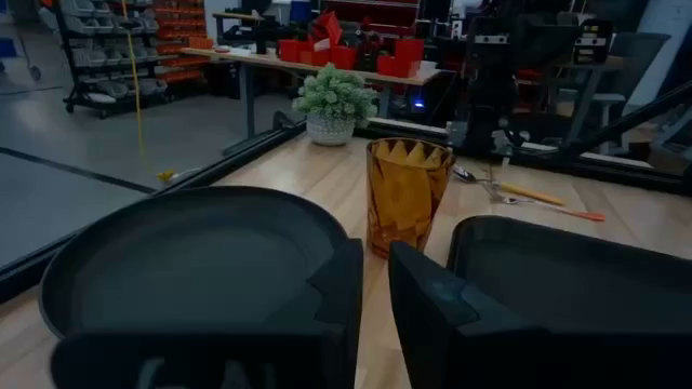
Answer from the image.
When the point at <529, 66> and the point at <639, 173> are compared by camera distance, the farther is the point at <639, 173>.
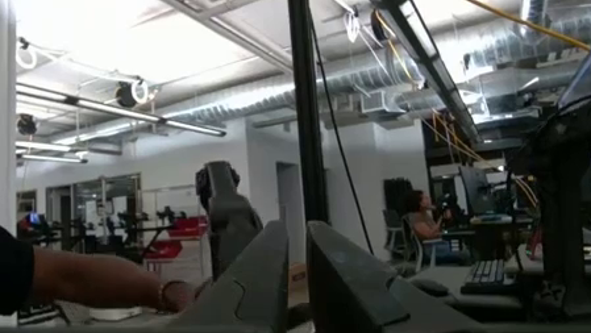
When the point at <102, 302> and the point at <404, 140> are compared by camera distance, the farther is the point at <404, 140>.
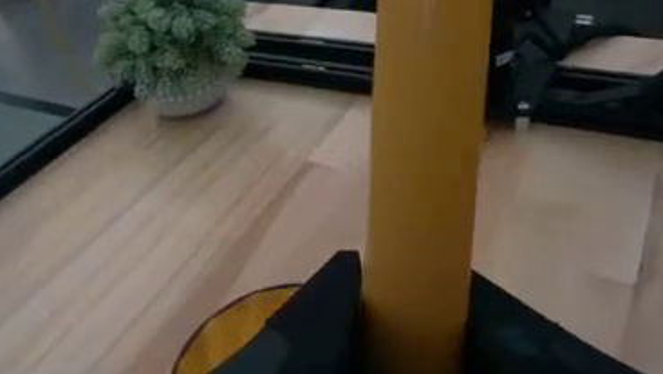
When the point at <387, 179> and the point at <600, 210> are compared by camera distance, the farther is the point at <600, 210>.
